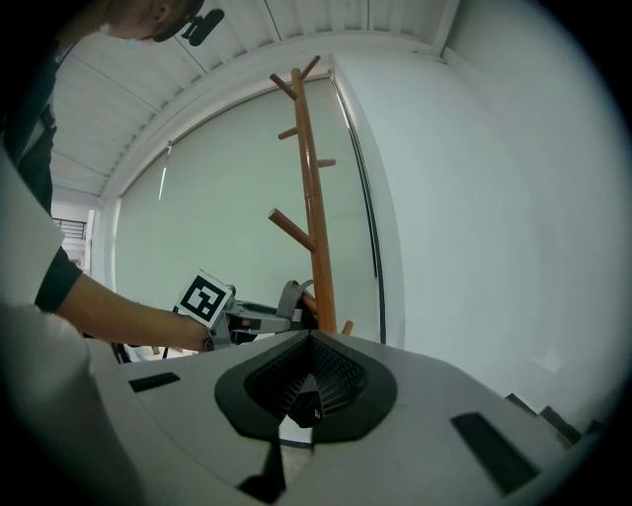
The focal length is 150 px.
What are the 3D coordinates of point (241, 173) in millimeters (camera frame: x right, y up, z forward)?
(-470, 513, 820)

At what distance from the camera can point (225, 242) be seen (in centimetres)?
85.0

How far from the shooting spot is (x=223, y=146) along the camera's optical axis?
844 millimetres

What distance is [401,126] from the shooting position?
451 millimetres

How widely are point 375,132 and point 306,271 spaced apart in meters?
0.700

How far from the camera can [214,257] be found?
869 millimetres

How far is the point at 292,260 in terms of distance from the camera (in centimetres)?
78.1

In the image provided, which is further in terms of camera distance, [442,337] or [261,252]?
[261,252]

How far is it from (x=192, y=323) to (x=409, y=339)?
2.177 ft

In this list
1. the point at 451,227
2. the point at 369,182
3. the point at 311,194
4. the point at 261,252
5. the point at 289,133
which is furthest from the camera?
the point at 261,252

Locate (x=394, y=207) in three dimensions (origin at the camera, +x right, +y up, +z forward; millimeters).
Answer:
(270, 164, 466)

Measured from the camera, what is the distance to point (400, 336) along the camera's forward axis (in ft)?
1.705

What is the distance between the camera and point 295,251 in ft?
2.546

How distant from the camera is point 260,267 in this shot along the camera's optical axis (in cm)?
81.4

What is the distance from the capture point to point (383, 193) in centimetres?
53.6

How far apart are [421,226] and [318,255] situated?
43.2 centimetres

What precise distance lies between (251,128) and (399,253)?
118.1 centimetres

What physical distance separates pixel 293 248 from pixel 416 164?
0.667 m

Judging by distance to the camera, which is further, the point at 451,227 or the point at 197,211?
the point at 197,211

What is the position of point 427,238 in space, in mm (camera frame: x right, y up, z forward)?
(391, 56, 453)

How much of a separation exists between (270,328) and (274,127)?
3.625 feet

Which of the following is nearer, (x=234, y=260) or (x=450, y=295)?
(x=450, y=295)

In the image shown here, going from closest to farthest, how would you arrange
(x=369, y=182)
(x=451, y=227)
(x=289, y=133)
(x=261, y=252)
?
(x=289, y=133) → (x=451, y=227) → (x=369, y=182) → (x=261, y=252)
